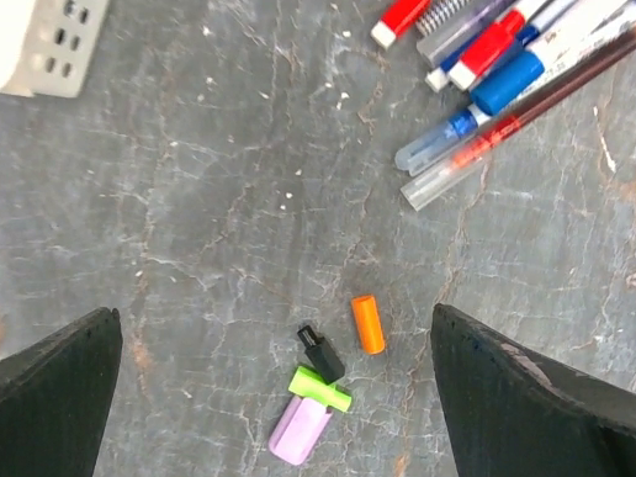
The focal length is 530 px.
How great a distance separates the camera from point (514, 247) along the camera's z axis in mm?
286

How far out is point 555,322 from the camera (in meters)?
0.29

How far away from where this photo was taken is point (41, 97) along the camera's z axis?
0.999 ft

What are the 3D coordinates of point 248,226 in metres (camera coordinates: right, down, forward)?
(-0.040, -0.007, 0.301)

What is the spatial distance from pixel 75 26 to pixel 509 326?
0.911ft

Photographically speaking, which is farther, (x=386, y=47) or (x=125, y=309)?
(x=125, y=309)

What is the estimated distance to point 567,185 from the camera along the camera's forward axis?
28.0 centimetres

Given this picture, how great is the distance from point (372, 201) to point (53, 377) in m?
0.21

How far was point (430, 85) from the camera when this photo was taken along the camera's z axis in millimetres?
275

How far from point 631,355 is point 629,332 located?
0.042ft

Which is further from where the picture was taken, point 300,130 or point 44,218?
point 44,218

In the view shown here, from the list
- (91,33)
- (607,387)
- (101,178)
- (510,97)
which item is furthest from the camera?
(101,178)

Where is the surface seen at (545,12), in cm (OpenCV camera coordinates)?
(10.5, -10.4, 25.5)

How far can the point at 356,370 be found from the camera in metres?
0.30

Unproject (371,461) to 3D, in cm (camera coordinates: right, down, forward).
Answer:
(3.1, 13.0, 31.0)

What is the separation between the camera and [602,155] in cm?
27.6

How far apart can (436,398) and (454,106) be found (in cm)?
15.9

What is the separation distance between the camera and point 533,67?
0.828 ft

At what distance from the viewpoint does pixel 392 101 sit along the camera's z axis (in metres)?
0.28

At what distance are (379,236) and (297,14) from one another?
12.6cm

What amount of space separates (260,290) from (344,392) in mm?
76

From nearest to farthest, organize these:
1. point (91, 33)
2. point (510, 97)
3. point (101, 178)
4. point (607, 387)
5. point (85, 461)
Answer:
point (607, 387) → point (85, 461) → point (510, 97) → point (91, 33) → point (101, 178)

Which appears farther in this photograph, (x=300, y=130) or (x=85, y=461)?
(x=300, y=130)
